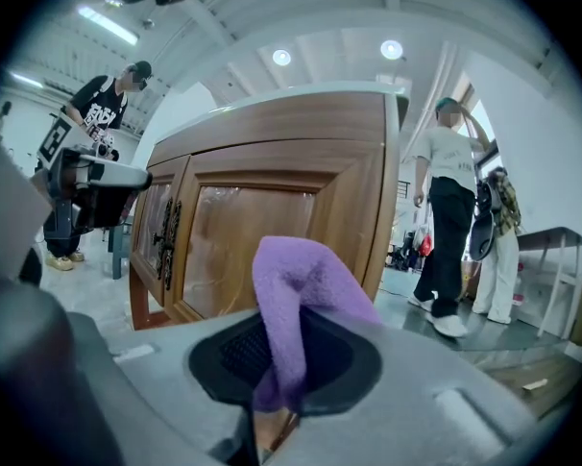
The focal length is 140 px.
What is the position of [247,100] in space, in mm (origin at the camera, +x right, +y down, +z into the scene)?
(-64, -196, 164)

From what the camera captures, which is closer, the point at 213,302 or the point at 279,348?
the point at 279,348

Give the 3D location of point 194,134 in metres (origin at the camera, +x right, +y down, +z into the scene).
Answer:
(-0.174, -0.177, 0.203)

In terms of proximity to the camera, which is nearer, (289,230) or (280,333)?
(280,333)

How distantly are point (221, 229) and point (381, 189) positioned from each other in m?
0.163

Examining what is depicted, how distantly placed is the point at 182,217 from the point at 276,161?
0.161 m

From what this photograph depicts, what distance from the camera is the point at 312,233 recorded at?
0.375 ft

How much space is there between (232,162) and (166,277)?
20.5 centimetres

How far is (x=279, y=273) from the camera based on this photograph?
8.9 centimetres

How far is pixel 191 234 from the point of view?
0.591ft

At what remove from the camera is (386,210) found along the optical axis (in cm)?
9.3

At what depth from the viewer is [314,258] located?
0.313ft

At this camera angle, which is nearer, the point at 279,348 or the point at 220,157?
the point at 279,348

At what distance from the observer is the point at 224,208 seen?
159 mm

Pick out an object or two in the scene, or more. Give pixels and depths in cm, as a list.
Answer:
- purple cloth [303, 283]: 9.4 cm

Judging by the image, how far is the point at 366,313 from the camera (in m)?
0.084

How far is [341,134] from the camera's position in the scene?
11.1 cm

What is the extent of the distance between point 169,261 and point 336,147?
0.878 ft
